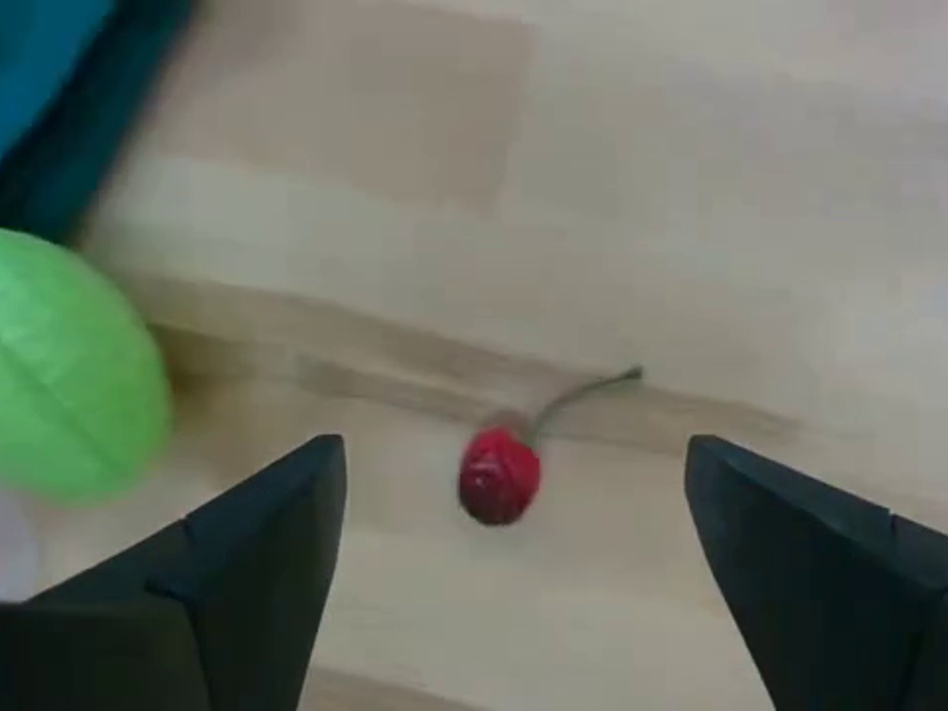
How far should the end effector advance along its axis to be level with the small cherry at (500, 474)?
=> 31 mm
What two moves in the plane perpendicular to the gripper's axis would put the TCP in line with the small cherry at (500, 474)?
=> left: 5 mm, down: 21 mm
